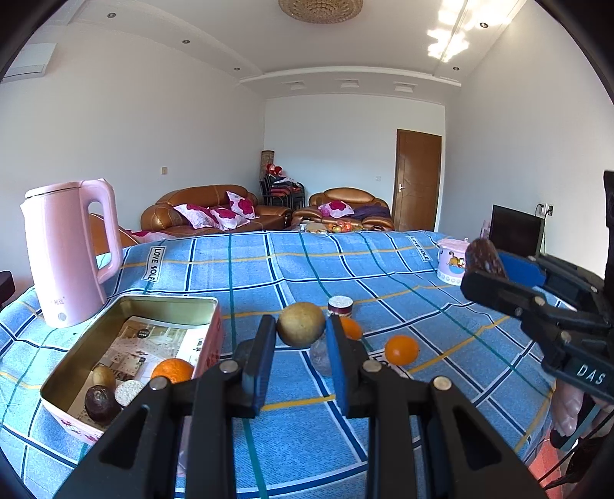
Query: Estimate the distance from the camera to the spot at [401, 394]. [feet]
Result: It's 0.2 ft away.
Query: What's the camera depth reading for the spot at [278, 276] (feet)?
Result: Somewhere near 1.3 ft.
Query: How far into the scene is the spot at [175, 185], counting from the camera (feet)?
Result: It's roughly 8.3 ft from the lens.
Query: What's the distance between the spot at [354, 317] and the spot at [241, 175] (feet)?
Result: roughly 13.1 ft
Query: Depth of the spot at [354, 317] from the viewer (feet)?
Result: I'd say 1.1 ft.
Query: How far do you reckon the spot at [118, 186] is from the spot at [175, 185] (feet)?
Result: About 2.8 ft.
